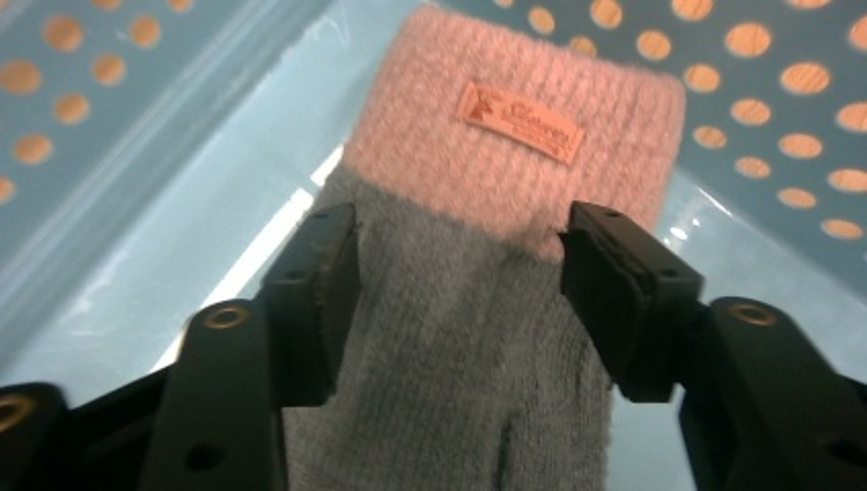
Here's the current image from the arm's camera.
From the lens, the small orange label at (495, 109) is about 12.7 cm away.
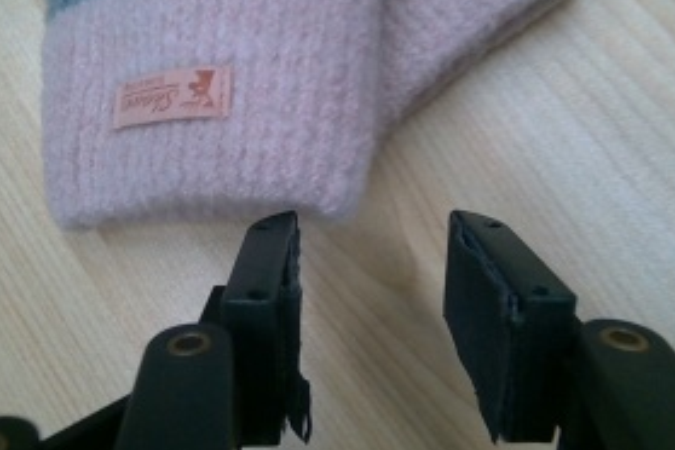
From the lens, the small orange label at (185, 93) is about 10.6 cm away.
